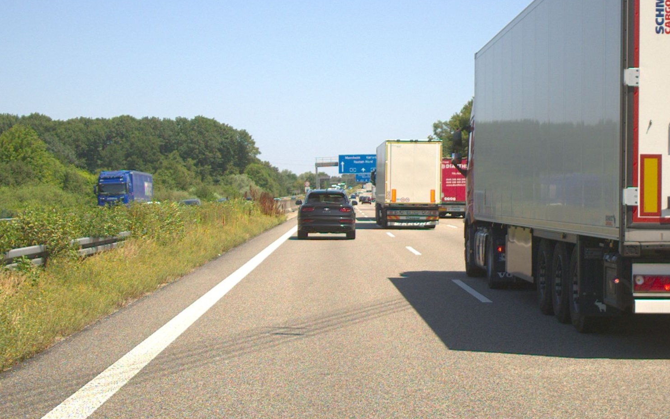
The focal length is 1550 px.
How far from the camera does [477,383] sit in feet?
41.6

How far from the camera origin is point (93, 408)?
11.2 metres

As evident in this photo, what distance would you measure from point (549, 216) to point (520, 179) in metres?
3.08

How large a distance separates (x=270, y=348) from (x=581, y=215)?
12.8ft

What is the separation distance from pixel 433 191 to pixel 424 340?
171 ft

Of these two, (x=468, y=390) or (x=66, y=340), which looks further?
(x=66, y=340)

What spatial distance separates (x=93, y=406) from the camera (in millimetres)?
11275

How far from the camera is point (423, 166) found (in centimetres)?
6870

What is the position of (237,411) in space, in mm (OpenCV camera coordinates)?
(-692, 1427, 11028)

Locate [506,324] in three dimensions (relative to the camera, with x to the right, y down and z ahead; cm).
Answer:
(204, 136, 1843)

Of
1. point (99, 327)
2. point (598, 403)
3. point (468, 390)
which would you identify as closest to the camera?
point (598, 403)

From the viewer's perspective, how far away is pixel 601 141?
51.1 feet

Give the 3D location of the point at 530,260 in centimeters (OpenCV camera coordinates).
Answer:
(295, 77, 2335)

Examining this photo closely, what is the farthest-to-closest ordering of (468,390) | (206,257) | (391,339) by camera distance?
(206,257), (391,339), (468,390)

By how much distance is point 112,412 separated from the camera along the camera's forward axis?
1104 centimetres

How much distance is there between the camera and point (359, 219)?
5094 cm

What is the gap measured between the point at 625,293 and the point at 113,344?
17.2ft

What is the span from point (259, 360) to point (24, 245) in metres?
6.13

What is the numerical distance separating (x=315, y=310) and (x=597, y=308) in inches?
199

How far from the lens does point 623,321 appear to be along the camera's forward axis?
50.1 feet

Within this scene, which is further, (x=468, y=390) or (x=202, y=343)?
(x=202, y=343)

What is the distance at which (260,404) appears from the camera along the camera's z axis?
37.5 feet

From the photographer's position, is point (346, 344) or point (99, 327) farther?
point (99, 327)
